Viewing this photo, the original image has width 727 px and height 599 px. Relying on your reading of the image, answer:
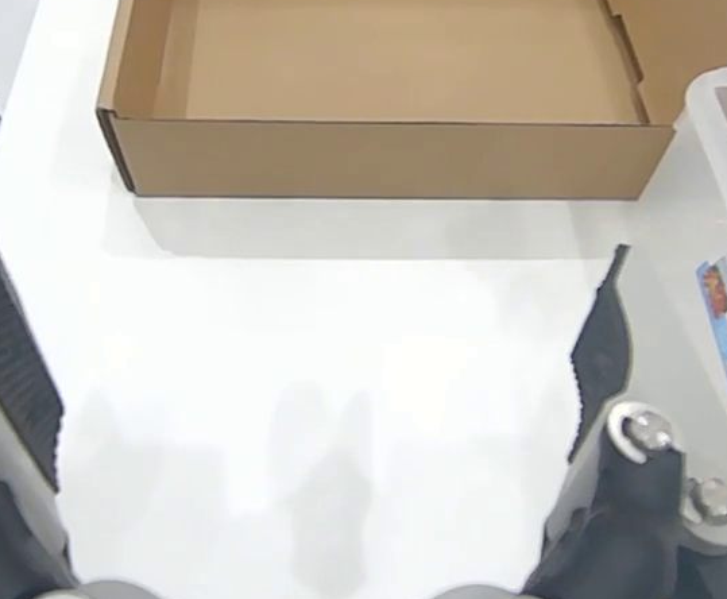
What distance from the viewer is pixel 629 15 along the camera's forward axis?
40.4 centimetres

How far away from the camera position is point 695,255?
288 mm

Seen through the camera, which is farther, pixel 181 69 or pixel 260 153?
pixel 181 69

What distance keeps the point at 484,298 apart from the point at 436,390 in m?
0.05

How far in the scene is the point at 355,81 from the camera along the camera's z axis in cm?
37.4

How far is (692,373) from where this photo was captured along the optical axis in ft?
0.34

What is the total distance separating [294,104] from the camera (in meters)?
0.36

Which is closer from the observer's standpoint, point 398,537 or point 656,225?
point 398,537

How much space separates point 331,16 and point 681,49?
200 mm

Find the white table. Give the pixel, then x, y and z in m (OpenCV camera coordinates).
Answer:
(355, 368), at (-0.004, 0.031, 0.300)

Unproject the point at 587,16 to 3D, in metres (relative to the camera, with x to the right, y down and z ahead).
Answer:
(0.145, -0.182, 0.421)

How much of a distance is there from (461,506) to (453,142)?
0.511 feet

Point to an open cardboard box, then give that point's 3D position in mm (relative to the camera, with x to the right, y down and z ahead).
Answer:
(378,161), at (7, -65, 305)

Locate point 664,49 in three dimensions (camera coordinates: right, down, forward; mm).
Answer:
(171, -142, 378)

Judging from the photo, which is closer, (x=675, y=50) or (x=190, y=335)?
(x=190, y=335)

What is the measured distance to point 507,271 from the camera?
1.083 feet

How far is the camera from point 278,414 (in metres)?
0.29

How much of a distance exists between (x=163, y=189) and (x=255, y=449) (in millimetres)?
135

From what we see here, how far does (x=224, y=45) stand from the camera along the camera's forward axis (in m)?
0.37
